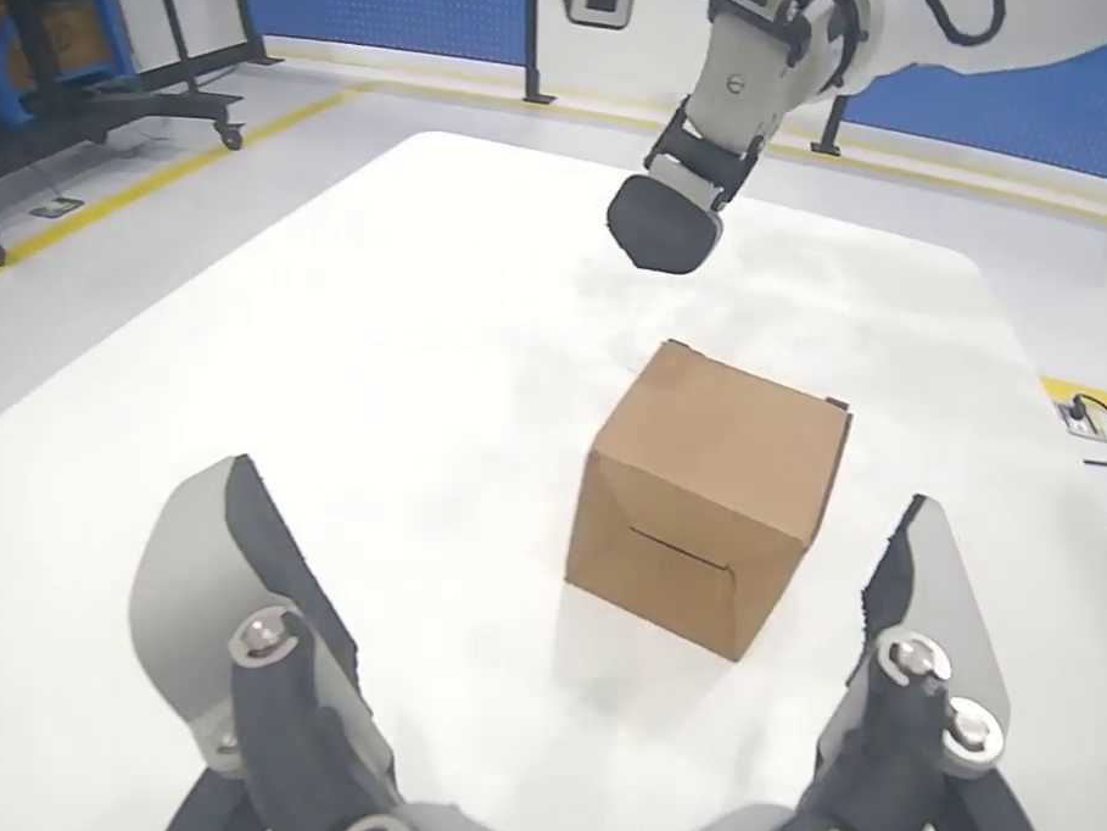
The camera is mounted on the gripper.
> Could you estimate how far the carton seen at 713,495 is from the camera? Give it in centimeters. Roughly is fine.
The camera is separated from the carton seen at 713,495 by 19 cm.
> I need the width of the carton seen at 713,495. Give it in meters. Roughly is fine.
The width of the carton seen at 713,495 is 0.08 m.
